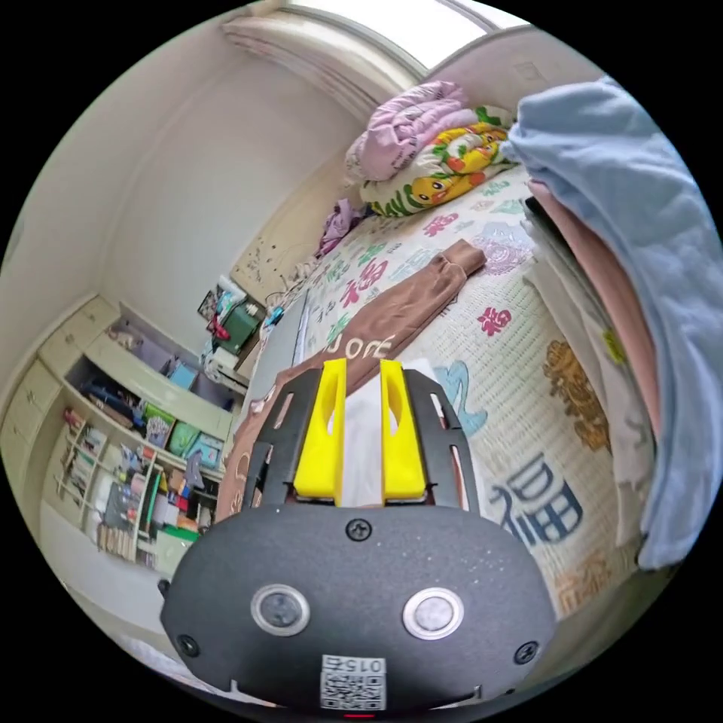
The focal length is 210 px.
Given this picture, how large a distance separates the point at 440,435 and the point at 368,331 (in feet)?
1.158

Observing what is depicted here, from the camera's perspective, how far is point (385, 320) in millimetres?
400

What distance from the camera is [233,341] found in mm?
1826

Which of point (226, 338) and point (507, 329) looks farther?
point (226, 338)

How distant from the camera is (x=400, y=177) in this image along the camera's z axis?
1.977 ft

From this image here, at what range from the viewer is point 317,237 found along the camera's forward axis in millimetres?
1584

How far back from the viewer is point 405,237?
24.27 inches

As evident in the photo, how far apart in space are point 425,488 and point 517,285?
306 millimetres

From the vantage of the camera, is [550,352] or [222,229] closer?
[550,352]

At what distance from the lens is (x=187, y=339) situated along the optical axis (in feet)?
6.559

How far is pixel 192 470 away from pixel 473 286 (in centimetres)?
205.6

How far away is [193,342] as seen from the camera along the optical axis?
203.7cm

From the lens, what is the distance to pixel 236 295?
1.720m

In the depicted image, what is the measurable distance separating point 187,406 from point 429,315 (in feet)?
8.648

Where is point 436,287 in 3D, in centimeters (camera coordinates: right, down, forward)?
(12.7, -13.9, 34.4)

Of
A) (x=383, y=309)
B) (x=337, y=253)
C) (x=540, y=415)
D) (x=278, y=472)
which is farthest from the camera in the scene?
(x=337, y=253)

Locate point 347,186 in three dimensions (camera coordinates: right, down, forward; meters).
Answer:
(-0.131, -1.485, 1.385)

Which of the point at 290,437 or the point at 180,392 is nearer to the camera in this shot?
the point at 290,437

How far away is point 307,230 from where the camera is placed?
5.096 ft

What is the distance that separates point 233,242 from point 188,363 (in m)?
1.595

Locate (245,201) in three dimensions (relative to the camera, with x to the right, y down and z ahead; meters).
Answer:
(-1.045, -1.457, 1.368)

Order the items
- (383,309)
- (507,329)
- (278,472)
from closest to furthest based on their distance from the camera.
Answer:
(278,472)
(507,329)
(383,309)

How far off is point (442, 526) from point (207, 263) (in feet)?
8.008
